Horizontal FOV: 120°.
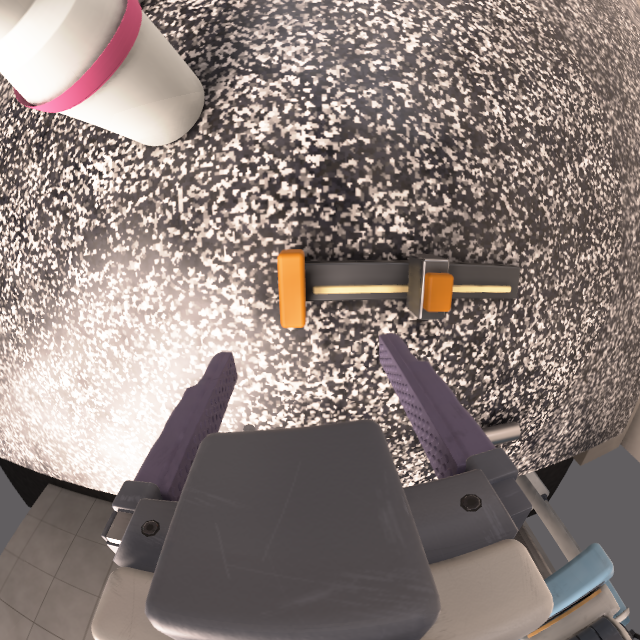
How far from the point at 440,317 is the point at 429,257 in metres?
0.04

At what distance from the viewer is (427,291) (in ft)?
0.54

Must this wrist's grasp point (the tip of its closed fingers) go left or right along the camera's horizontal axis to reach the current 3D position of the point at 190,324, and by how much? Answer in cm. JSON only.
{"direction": "left", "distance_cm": 8.7}

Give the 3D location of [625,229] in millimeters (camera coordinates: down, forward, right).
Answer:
(-97, 198, 327)

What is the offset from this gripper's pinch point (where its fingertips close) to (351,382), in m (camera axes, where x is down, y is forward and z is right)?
(0.028, 0.063, 0.032)

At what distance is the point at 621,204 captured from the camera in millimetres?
189

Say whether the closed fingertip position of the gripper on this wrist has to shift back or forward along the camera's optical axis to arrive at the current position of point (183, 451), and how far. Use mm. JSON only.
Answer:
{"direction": "back", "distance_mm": 80}

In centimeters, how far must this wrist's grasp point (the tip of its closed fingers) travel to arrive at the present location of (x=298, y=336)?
5.0

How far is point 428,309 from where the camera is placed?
0.17 meters

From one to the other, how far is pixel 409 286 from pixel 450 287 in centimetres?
3.4

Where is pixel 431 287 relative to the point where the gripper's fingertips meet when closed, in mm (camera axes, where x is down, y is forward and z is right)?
(-39, -5, 70)

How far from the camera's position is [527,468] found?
0.29 m

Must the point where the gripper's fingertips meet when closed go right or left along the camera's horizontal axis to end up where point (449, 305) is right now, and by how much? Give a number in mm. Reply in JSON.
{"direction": "right", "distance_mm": 83}

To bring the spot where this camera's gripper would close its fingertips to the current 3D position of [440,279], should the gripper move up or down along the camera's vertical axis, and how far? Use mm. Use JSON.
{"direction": "up", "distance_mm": 43}

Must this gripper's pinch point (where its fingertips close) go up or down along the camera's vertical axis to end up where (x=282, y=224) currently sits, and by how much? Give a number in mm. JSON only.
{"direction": "up", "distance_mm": 82}

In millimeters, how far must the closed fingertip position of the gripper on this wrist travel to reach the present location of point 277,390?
75

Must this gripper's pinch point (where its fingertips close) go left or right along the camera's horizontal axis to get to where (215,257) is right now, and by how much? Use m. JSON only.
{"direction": "left", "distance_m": 0.063}

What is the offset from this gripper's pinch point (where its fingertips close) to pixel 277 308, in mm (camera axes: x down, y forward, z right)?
(-28, 41, -22)

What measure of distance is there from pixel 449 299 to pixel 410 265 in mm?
37

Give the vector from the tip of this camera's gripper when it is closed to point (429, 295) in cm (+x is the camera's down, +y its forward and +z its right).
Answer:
(-3.4, -0.3, 6.9)
